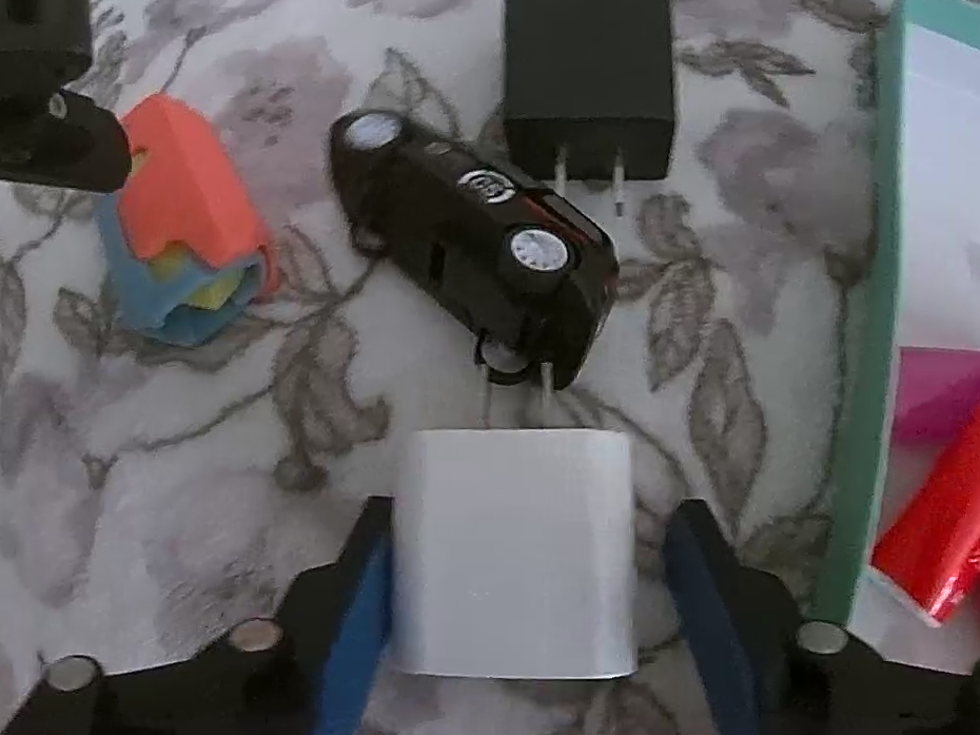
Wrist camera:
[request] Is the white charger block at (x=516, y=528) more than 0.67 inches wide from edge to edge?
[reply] Yep.
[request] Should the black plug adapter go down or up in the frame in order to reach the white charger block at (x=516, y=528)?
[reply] Down.
